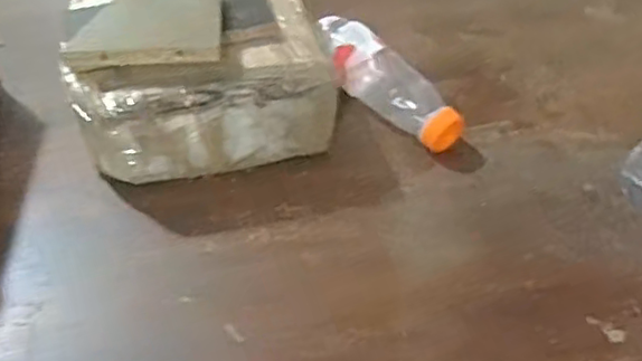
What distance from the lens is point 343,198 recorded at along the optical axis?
0.63m

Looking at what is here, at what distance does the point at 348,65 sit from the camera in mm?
680

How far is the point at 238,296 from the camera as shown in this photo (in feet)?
1.81

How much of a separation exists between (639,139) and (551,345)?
24.6cm

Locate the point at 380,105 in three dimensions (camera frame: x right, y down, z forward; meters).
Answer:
(0.056, -0.072, 0.692)

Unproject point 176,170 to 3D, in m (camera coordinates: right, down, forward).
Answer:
(-0.131, -0.009, 0.611)

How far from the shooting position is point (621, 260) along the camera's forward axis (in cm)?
60.3

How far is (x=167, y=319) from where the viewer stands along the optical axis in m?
0.54

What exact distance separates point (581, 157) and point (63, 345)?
496 mm

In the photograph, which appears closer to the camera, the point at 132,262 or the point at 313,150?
the point at 132,262

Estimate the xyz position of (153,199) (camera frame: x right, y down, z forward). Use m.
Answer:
(-0.153, 0.017, 0.613)

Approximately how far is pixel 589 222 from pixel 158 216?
0.38 m

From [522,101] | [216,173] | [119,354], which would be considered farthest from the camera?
[522,101]

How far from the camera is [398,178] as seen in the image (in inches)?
25.50

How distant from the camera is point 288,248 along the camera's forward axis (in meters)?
0.59

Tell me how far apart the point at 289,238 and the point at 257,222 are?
0.03 m

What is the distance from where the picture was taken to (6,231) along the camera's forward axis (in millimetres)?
577

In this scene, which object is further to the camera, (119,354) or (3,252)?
(3,252)

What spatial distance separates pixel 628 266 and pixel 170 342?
38.2 centimetres

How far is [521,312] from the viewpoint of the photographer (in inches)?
22.15

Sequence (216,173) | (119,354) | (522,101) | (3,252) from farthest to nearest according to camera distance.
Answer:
1. (522,101)
2. (216,173)
3. (3,252)
4. (119,354)

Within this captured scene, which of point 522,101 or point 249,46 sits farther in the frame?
point 522,101

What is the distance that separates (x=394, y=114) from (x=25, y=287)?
0.37 m
